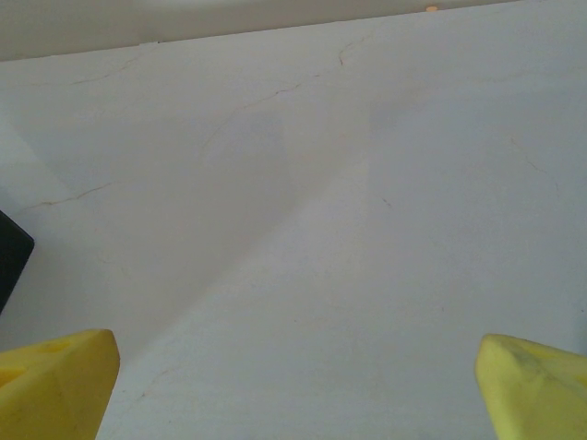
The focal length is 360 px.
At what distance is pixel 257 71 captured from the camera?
321mm

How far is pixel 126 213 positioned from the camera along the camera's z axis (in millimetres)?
233

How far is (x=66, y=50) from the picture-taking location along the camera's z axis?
0.434 meters

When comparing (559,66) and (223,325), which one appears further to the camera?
(559,66)

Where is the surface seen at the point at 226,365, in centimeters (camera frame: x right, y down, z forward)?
(-3.0, 6.6, 16.3)

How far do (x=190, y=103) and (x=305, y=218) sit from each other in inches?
6.44

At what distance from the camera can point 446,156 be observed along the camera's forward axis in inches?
8.84

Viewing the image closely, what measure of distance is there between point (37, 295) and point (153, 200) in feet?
0.276

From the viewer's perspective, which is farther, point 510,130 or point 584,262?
point 510,130

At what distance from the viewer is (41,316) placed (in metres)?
0.193

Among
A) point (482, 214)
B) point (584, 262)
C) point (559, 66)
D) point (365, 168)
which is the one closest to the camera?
point (584, 262)

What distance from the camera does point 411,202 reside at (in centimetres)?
20.6

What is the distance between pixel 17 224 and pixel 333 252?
19.4 cm

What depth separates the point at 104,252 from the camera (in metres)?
0.215

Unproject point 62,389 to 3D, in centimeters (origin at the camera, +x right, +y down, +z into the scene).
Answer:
(-4.8, 3.5, 7.4)

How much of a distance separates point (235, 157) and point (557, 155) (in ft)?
0.655

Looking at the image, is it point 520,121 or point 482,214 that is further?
point 520,121

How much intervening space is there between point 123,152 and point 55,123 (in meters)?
0.096

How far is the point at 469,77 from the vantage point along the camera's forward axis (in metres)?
0.272

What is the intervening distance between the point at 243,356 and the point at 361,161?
0.137 metres

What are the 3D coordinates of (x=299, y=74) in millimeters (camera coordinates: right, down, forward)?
(5, -124, 309)

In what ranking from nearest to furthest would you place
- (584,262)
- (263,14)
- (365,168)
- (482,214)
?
(584,262), (482,214), (365,168), (263,14)

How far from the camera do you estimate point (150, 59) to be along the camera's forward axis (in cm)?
36.7
